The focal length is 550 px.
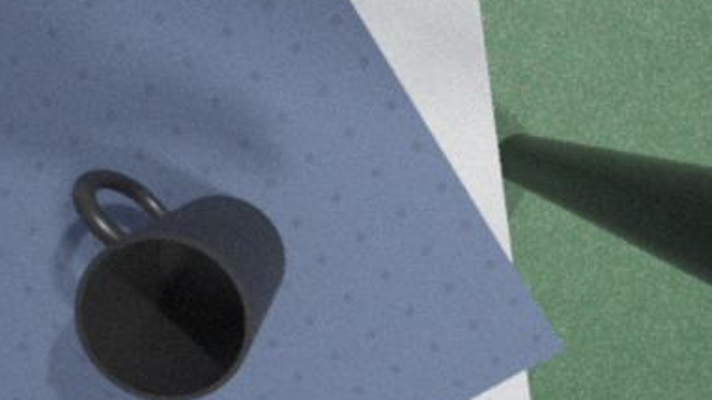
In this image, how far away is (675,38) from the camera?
39.02 inches

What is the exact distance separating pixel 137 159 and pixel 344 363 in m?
0.171

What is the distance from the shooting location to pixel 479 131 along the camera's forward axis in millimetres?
307

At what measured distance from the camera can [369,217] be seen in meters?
0.314

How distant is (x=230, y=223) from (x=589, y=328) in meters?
1.002

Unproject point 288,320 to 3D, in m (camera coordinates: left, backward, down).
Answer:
(0.040, -0.325, 0.073)

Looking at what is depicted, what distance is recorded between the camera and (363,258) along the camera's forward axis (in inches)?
12.52

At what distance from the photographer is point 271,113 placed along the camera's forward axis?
0.305m

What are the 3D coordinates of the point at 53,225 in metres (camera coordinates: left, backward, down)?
(0.179, -0.318, 0.015)

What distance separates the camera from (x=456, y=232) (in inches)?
12.37

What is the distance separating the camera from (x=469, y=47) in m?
0.299

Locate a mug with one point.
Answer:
(172,290)

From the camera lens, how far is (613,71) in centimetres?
100.2
